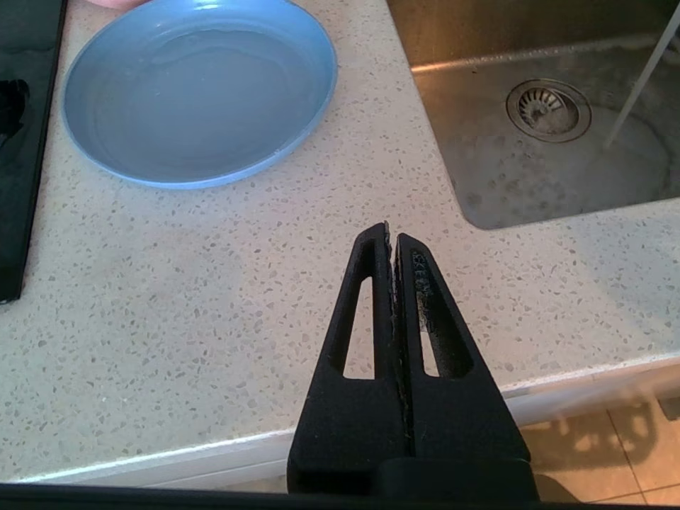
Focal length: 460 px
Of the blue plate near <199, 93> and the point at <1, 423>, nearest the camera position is the point at <1, 423>.
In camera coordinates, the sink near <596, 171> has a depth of 56.4 cm.
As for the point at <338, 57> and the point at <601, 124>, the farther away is the point at <601, 124>.
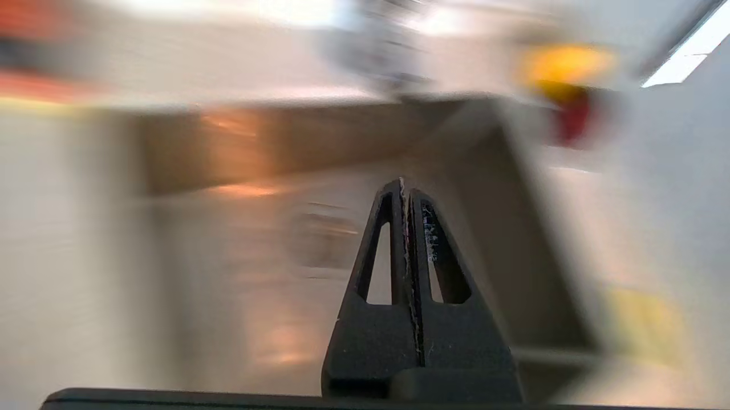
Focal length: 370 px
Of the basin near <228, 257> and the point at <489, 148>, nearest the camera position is the basin near <228, 257>.
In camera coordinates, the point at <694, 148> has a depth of 46.8 cm.
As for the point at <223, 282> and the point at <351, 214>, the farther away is the point at <351, 214>.
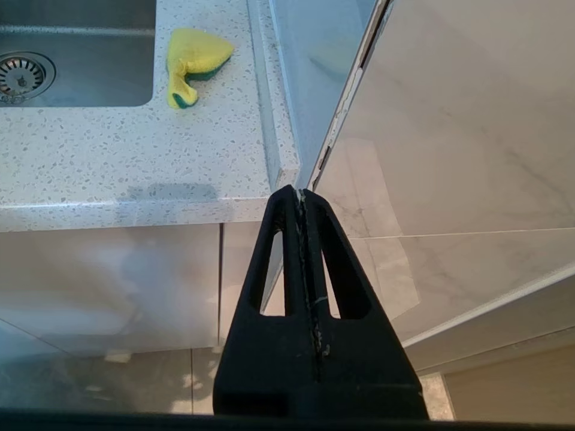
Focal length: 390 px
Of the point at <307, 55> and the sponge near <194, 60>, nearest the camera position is the point at <307, 55>.
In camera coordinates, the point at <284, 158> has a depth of 27.6 cm.
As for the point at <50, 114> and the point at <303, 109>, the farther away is the point at <50, 114>.
